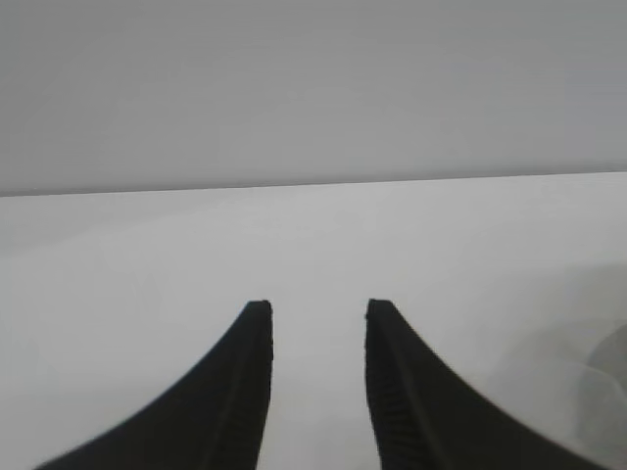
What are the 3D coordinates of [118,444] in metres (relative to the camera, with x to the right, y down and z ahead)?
(-0.026, 0.028, 0.065)

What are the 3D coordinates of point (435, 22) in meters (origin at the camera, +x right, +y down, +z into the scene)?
(0.093, -0.162, 0.412)

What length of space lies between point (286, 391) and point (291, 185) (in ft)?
0.82

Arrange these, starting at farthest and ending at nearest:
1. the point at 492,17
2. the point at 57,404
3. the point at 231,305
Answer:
the point at 492,17, the point at 231,305, the point at 57,404

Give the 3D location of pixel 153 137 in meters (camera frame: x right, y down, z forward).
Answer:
(-0.153, -0.077, 0.466)

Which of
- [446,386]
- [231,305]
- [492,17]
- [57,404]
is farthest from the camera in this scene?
[492,17]

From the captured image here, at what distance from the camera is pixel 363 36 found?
41.7 cm

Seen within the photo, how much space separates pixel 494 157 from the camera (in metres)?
0.50

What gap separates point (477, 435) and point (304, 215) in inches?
14.84

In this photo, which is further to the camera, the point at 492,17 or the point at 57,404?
the point at 492,17

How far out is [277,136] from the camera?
47.2cm

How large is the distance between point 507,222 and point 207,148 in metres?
0.28

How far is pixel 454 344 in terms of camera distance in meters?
0.33

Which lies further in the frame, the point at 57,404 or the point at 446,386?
the point at 57,404

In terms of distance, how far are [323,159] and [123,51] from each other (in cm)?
19.6

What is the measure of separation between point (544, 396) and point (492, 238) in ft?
0.50

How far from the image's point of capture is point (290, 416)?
282 millimetres

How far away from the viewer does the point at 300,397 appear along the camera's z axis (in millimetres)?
292

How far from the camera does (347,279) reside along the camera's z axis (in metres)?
0.37

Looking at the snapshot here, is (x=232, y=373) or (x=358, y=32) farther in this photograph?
(x=358, y=32)

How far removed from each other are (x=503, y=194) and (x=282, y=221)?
207 millimetres

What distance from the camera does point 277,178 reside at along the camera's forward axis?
500mm

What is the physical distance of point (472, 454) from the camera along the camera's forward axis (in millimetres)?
64
